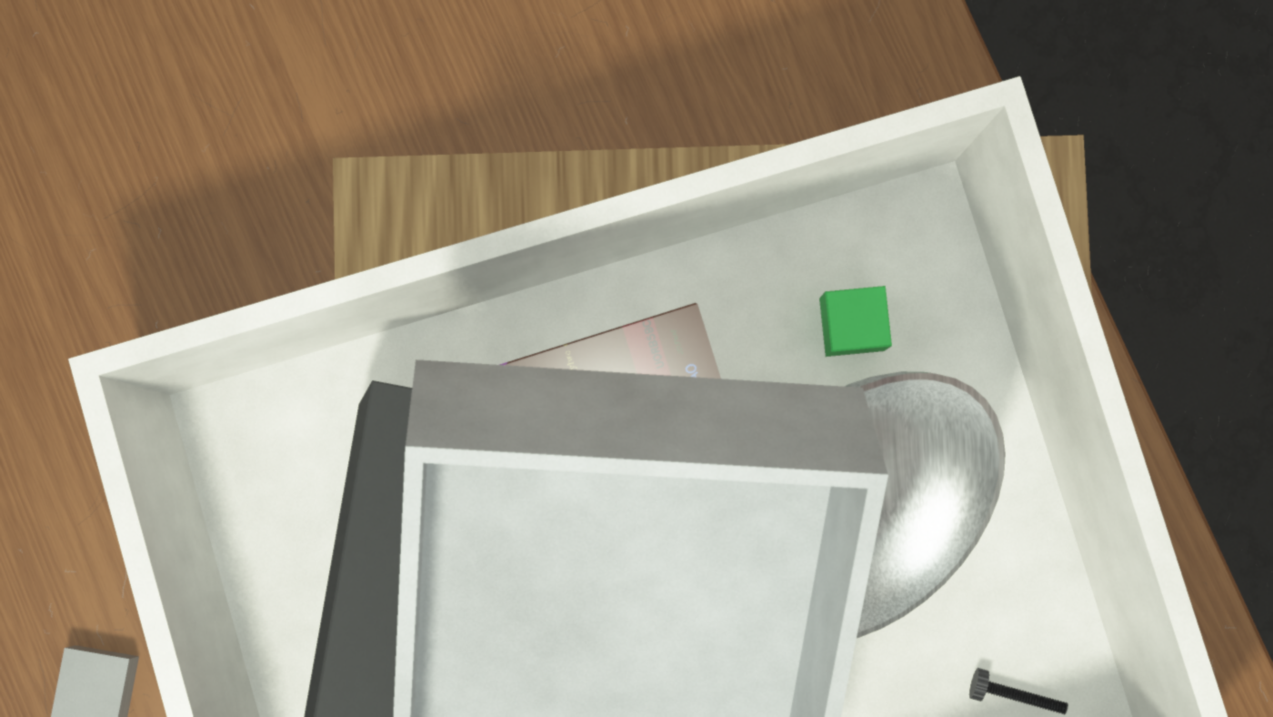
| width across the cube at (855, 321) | 1 inch. |
